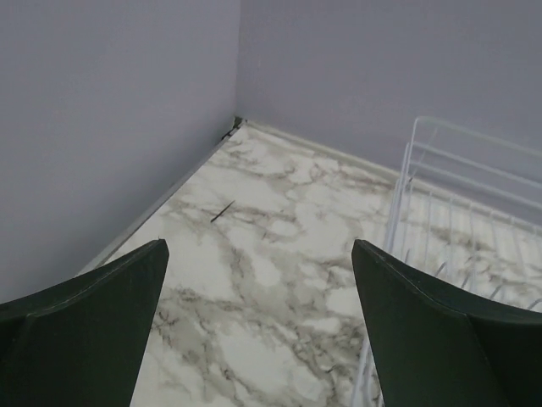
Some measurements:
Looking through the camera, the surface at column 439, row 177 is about 20.9 in away.
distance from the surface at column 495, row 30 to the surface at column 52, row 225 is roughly 21.1 in
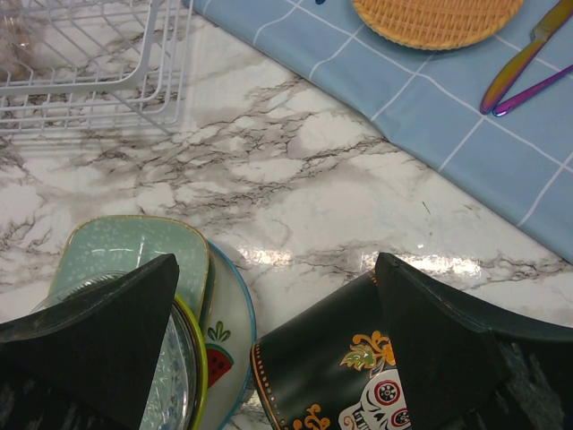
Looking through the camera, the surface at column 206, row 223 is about 14.1 in away.
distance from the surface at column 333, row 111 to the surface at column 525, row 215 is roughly 8.0 in
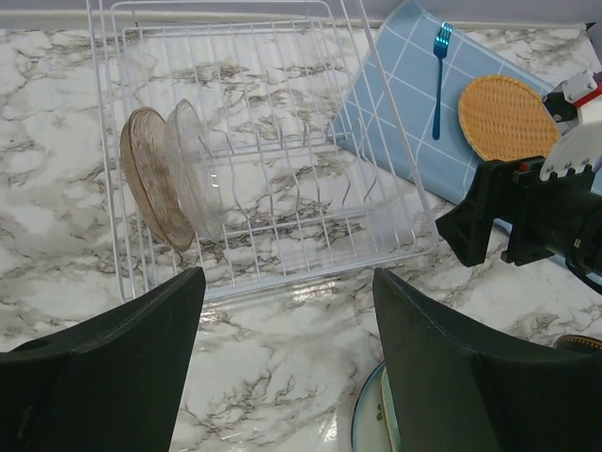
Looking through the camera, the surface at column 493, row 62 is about 24.5 in away.
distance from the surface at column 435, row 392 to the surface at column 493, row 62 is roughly 27.4 in
